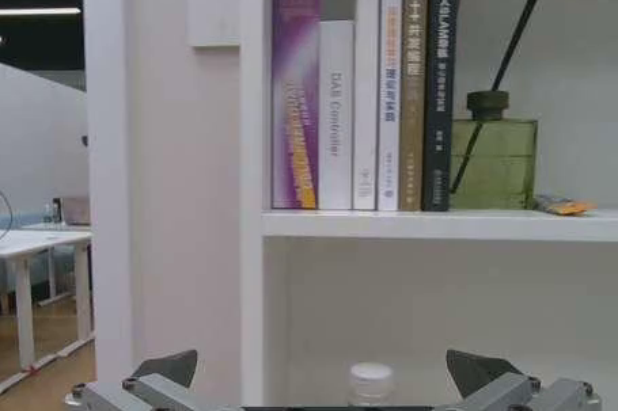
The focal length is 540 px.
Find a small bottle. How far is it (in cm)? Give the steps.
Pixel: (370, 380)
Opposite edges: (349, 384), (393, 384)
Apparent size = 393 − 349 = 44 px
Real size ≈ 3.8 cm
Distance from the camera = focal length × real size / apparent size = 540 × 3.8 / 44 = 46.6 cm
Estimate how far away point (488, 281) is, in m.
0.668
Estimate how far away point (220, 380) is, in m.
0.707
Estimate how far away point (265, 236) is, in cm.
44.4
